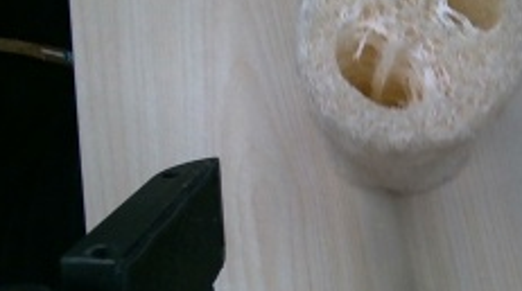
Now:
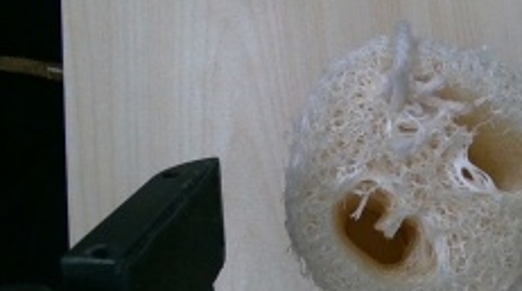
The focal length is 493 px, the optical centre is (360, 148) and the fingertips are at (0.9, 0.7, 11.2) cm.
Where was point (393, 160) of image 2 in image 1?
[385, 3]
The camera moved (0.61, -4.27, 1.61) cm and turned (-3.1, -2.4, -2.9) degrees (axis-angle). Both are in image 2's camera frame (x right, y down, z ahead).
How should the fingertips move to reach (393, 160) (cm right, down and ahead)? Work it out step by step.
Same point in image 1: (385, 3)
Lens distortion: small
Corrected for the turn = (385, 3) rotated by (3.1, 2.4, 2.9) degrees = (415, -25)
Parallax in y = -25 - 160 = -185 px
Pixels from centre = -25 - 148 = -173 px
Depth = (focal length * move down - pixels from centre * move ahead) / parallax = (493 * (-4.27) - (-173) * 1.61) / (-185) = (-2105.11 - (-278.53)) / (-185) = -1826.58 / (-185) = 9.9 cm
Right of the camera = (x - centre x) * depth / focal length = (393 - 360) * 9.9 / 493 = 0.7 cm
Down from the camera = (y - centre y) * depth / focal length = (160 - 148) * 9.9 / 493 = 0.2 cm
Offset = (right, down, depth) - fingertips = (0.7, 0.2, 9.9) - (0.9, 0.7, 11.2) = (-0.2, -0.5, -1.3) cm
Between the fingers? yes
